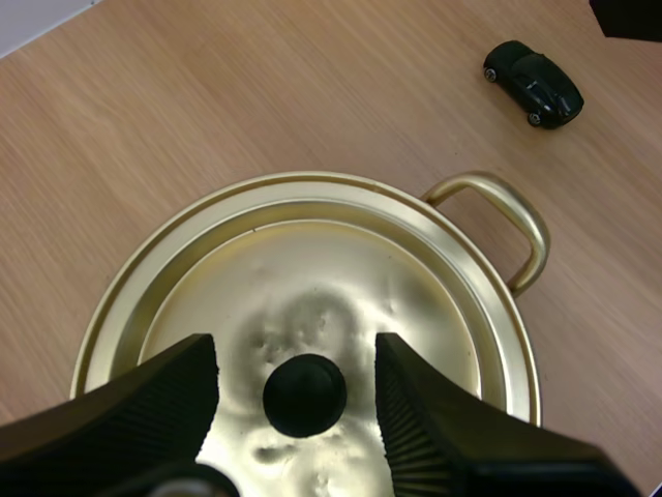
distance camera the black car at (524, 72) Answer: It's about 24.8cm away.
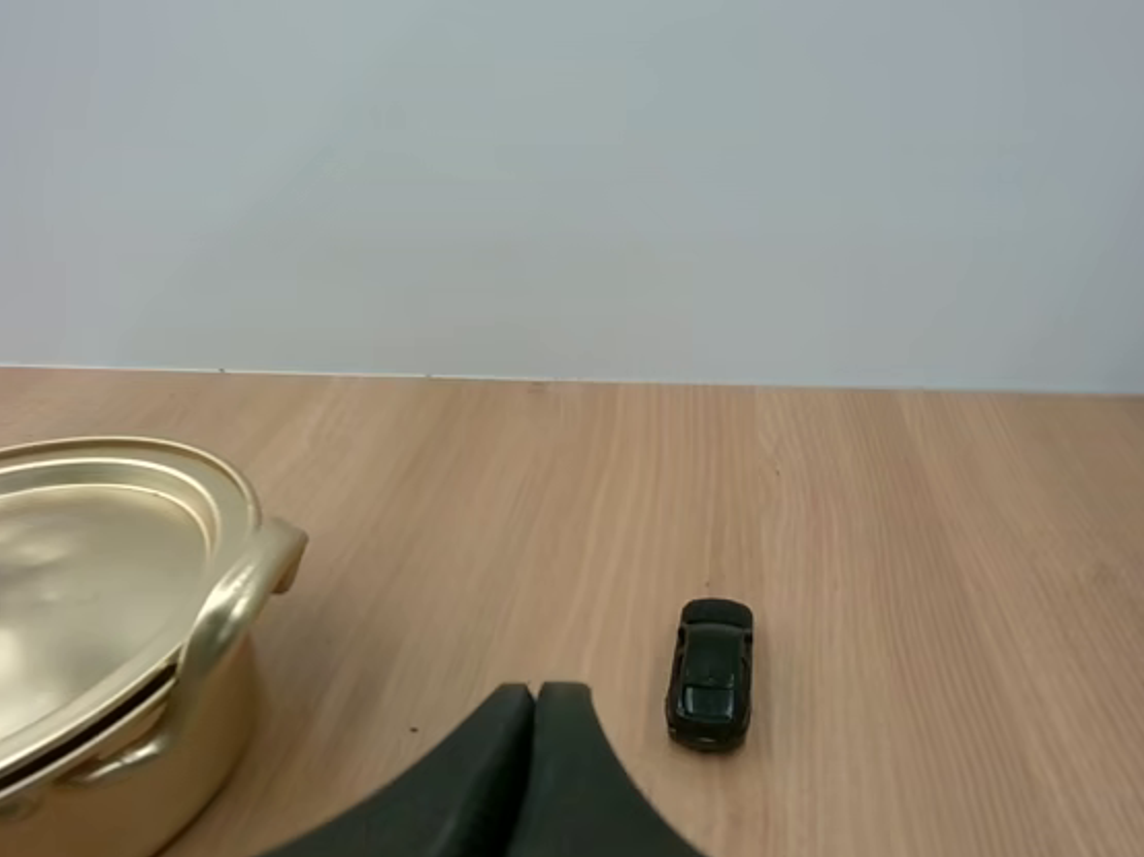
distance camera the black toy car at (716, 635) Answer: It's about 27.8cm away.
